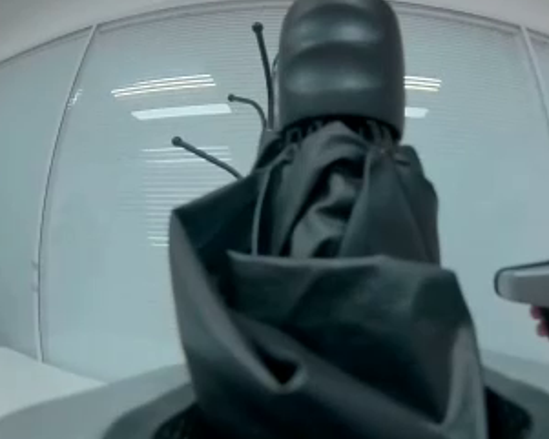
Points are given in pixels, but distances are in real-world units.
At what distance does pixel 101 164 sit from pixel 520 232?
6.373ft

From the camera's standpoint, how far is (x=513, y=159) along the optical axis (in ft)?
3.080

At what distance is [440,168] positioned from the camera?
3.276 feet

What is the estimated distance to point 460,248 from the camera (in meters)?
0.936

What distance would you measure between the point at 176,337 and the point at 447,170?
1.322m

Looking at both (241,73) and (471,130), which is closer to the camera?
(471,130)

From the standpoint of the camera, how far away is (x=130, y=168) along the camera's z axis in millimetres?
1219

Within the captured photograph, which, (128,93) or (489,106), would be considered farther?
(128,93)

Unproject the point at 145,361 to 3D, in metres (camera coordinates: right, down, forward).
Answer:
(-0.566, 0.596, 1.083)

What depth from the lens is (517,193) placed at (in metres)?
0.915

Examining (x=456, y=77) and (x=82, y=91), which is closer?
(x=456, y=77)

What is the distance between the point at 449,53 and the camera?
106.6 cm

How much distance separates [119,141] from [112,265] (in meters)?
0.573

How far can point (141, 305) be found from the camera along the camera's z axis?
44.15 inches

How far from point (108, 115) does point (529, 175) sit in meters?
2.059

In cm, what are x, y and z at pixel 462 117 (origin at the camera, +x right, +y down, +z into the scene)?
(83.1, -47.1, 101.2)

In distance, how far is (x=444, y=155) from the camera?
100.3 centimetres

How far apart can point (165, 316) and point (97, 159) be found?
81.0 centimetres

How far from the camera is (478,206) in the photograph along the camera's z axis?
945 mm

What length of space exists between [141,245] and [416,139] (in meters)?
1.255

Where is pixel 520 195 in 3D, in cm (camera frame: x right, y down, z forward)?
(107.1, -10.6, 91.1)
